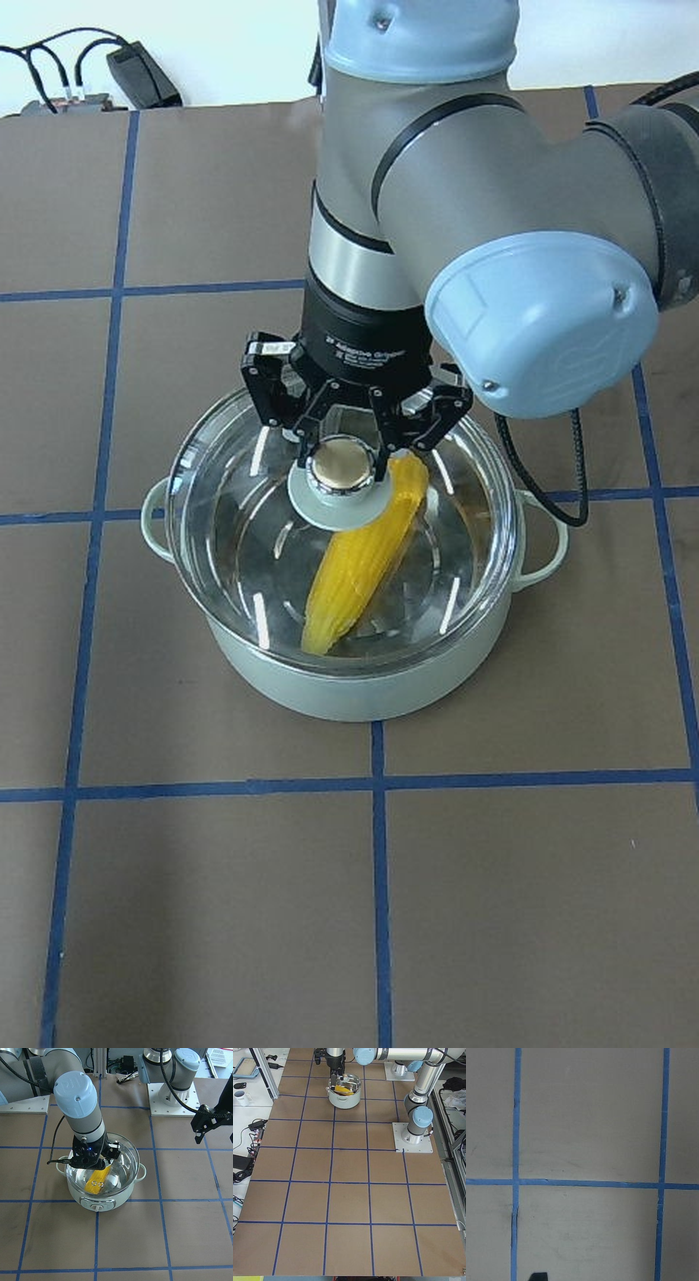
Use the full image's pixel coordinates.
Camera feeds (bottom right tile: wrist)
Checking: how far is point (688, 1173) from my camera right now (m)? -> 0.480
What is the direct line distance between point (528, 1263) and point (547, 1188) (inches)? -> 5.1
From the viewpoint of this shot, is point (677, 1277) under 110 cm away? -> Yep.
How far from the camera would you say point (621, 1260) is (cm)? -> 49.8
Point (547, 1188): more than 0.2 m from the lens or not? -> Yep.
